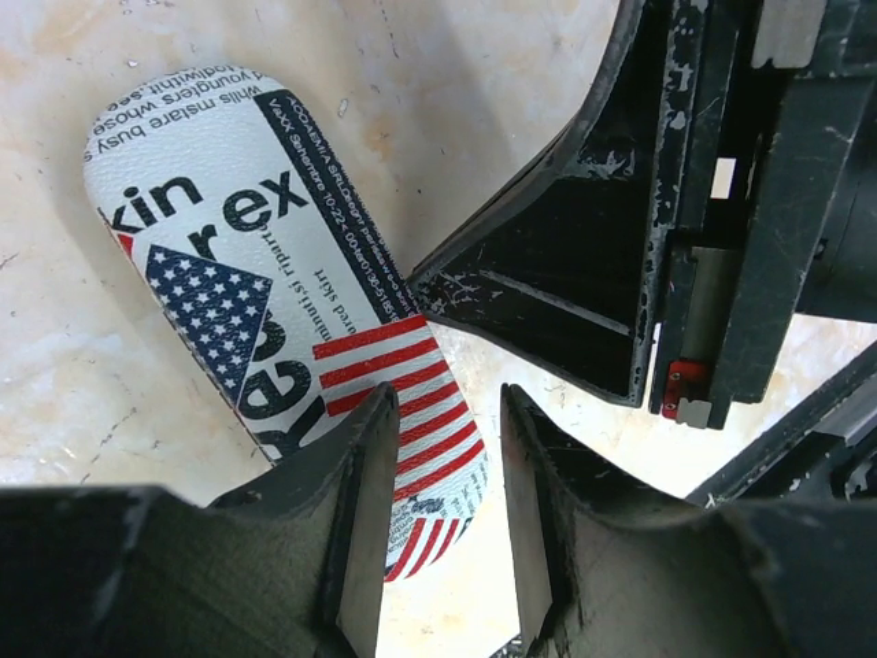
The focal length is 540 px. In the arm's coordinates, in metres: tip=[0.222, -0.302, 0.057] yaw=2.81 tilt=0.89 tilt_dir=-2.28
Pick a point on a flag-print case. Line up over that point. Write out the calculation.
Flag-print case: pixel (217, 184)
Spot straight below the gripper: (436, 393)
Offset right in the picture ~ -0.058 m
Offset up in the picture ~ 0.056 m
Picture right, in the arm's axes = (cos(yaw), sin(yaw)) = (cos(2.81), sin(2.81)) = (-0.946, 0.326)
Picture up, in the arm's axes = (-sin(yaw), cos(yaw)) = (-0.326, -0.946)
Move = offset right * picture right + offset up * picture up = -0.058 * (-0.946, 0.326) + 0.056 * (-0.326, -0.946) = (0.037, -0.072) m
Target = tip + move = (0.222, -0.302) + (0.037, -0.072) = (0.259, -0.374) m
Distance to move = sqrt(0.037**2 + (-0.072)**2) = 0.081 m
Lined up already (within 0.02 m)? 0.081 >= 0.02, so no
